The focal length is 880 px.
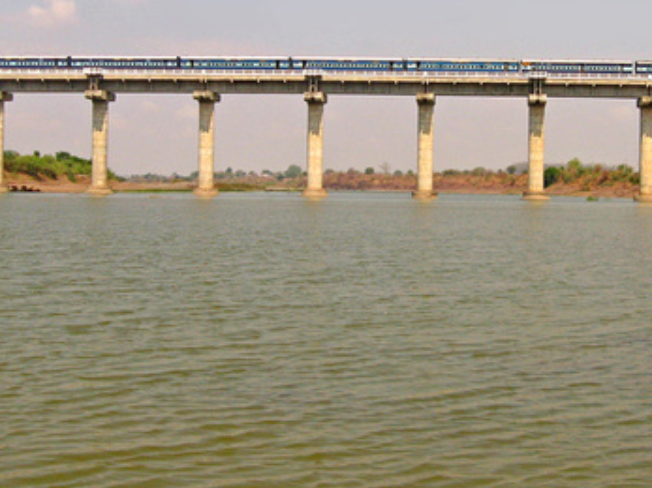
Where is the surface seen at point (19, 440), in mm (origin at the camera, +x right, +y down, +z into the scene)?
(-3157, 2035, 9784)

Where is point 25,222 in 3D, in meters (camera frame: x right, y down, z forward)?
(-16.53, -1.27, 51.36)

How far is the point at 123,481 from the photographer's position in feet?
28.0

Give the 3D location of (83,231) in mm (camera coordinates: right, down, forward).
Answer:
(-11447, -631, 43831)

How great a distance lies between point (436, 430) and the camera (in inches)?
385

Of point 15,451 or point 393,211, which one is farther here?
point 393,211

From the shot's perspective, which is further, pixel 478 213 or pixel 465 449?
pixel 478 213

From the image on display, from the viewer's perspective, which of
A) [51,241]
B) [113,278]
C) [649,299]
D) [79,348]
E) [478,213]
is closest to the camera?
[79,348]

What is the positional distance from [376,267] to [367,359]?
1407cm

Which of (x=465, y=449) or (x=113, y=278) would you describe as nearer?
(x=465, y=449)

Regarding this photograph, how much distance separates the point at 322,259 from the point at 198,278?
21.9 ft

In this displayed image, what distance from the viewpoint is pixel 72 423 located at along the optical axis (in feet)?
34.1

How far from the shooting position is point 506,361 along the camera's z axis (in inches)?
524

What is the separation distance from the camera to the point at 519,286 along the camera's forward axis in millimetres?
22633

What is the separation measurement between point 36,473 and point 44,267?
18691 mm

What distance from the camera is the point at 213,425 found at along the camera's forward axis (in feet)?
33.5

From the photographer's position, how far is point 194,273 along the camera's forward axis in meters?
25.7

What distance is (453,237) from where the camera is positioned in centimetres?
4325

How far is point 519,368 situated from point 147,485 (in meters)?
6.21

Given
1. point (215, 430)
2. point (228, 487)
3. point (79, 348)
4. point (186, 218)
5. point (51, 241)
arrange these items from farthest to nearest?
point (186, 218) → point (51, 241) → point (79, 348) → point (215, 430) → point (228, 487)

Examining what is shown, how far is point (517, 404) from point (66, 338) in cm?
807

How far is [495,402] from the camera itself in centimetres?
1091

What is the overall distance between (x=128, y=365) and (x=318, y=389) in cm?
322
